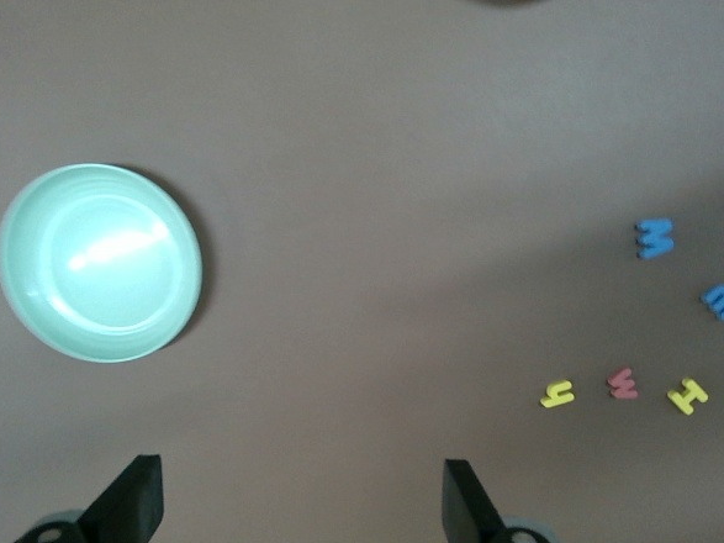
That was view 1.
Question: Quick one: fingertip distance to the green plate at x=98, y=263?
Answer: 0.417 metres.

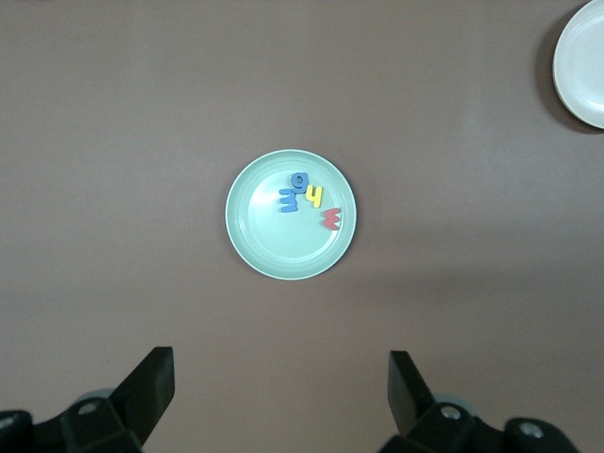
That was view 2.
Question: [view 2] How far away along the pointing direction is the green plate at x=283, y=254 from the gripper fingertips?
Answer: 0.418 metres.

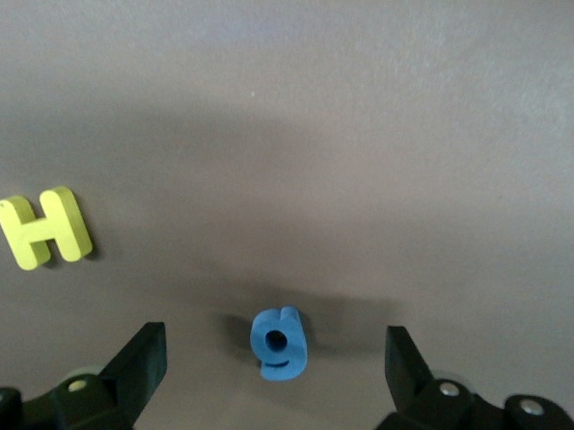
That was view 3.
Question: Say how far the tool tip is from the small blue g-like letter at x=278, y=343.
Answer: 0.005 metres.

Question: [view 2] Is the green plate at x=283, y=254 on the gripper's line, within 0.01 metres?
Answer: No.

